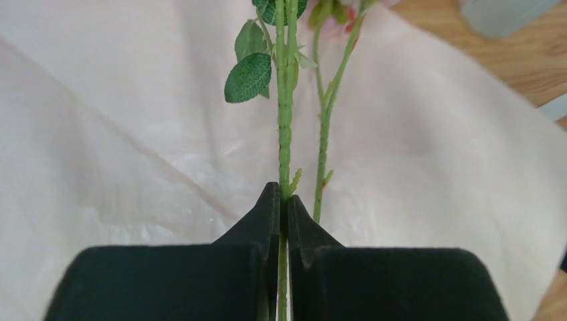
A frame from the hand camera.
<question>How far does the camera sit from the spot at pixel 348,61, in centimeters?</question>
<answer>29</answer>
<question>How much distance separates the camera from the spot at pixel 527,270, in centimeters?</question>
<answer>28</answer>
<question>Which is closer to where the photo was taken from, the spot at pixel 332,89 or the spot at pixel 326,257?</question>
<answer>spot at pixel 326,257</answer>
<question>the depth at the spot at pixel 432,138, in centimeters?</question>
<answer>29</answer>
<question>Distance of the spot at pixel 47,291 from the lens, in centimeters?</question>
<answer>20</answer>
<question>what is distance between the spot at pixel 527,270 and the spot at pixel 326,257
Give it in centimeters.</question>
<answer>36</answer>
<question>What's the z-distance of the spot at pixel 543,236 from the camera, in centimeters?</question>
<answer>30</answer>
